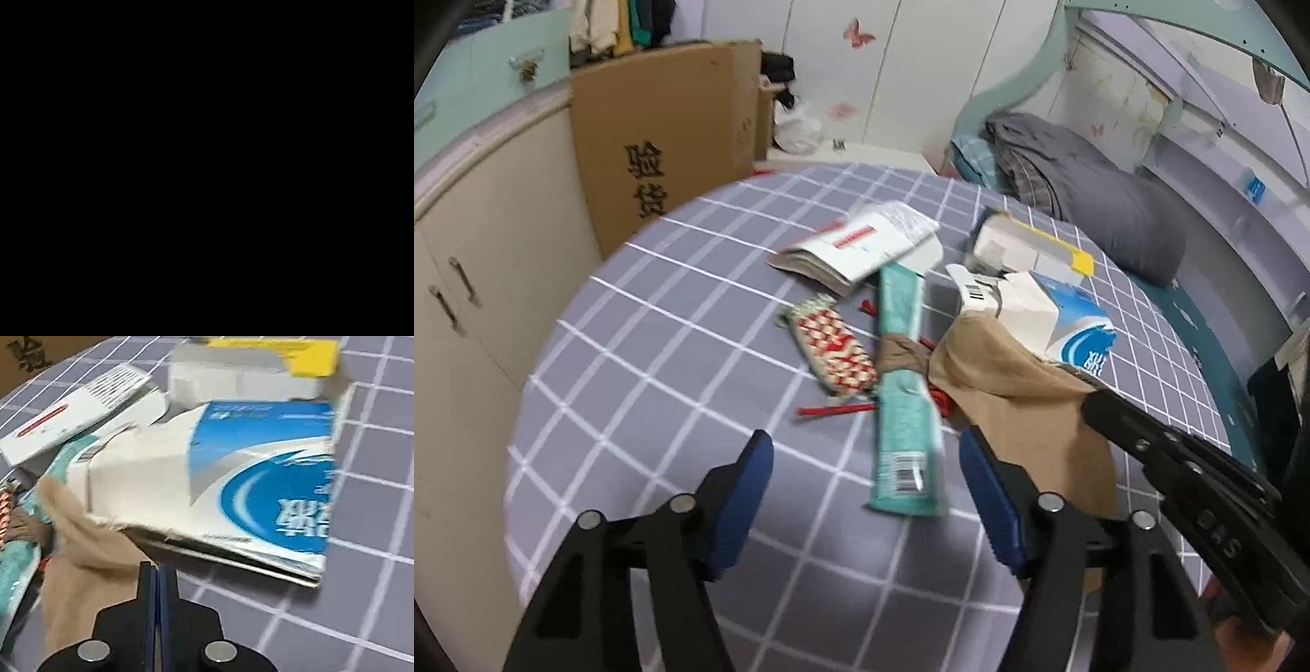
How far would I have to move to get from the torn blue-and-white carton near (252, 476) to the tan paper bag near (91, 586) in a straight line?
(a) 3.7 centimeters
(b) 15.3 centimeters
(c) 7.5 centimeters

c

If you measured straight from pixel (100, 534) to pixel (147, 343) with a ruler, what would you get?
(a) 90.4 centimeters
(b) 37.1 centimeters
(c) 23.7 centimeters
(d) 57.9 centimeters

c

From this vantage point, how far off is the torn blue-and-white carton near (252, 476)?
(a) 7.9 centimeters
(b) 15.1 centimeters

b

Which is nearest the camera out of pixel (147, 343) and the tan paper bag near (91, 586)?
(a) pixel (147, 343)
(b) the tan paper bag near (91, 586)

b

